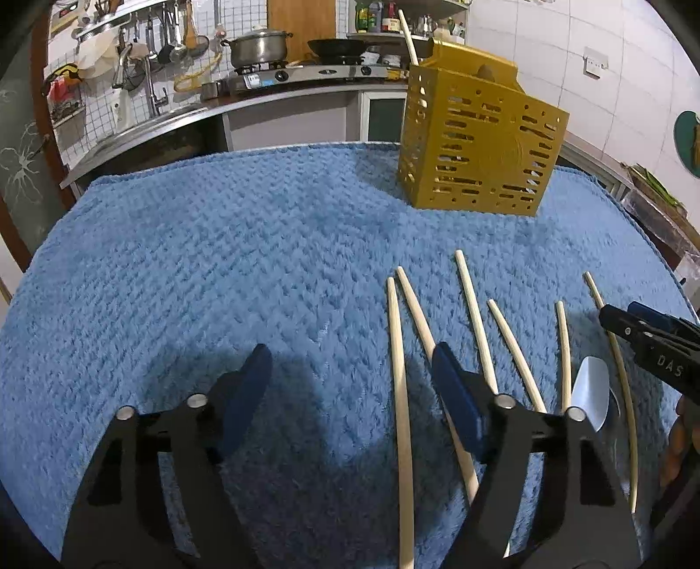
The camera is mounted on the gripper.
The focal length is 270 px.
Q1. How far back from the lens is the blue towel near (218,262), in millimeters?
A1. 182 mm

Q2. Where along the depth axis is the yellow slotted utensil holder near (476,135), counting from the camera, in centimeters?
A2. 18 cm

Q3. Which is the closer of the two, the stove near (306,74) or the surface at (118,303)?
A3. The surface at (118,303)

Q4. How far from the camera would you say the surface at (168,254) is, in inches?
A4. 7 in

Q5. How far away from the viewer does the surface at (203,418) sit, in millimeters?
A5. 63 mm

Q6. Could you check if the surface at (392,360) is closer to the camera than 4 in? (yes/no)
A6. No

